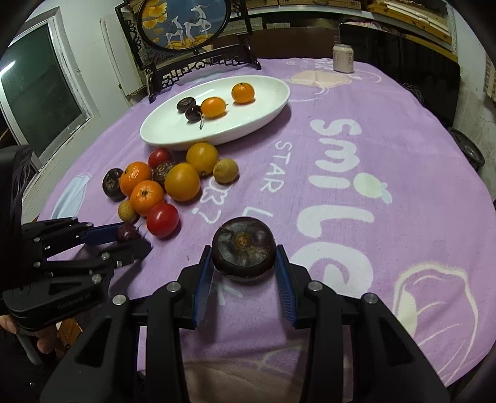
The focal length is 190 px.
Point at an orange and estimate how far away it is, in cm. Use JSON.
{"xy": [181, 182], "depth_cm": 16.7}
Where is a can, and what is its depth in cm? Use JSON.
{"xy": [341, 52], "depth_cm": 35.8}
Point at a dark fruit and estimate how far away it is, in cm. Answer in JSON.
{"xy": [112, 191], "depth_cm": 20.3}
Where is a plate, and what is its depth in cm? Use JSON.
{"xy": [166, 128], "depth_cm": 30.1}
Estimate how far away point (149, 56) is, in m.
1.145
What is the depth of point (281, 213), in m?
0.159
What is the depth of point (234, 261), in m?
0.106
